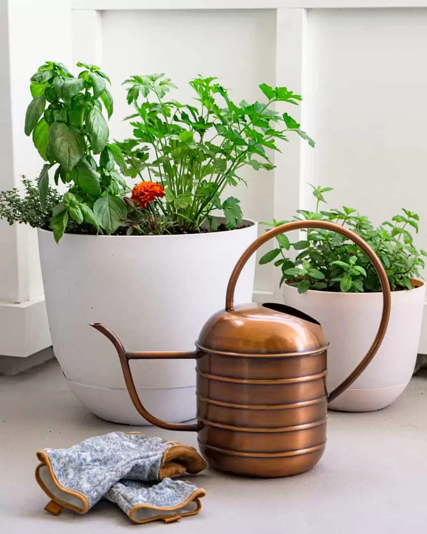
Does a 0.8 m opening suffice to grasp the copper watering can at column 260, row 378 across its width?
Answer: yes
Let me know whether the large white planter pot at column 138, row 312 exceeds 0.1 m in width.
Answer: yes
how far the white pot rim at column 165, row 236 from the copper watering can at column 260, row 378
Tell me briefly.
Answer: Roughly 0.27 m in a straight line.
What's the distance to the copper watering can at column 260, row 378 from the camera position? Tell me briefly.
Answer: About 1.55 m from the camera.
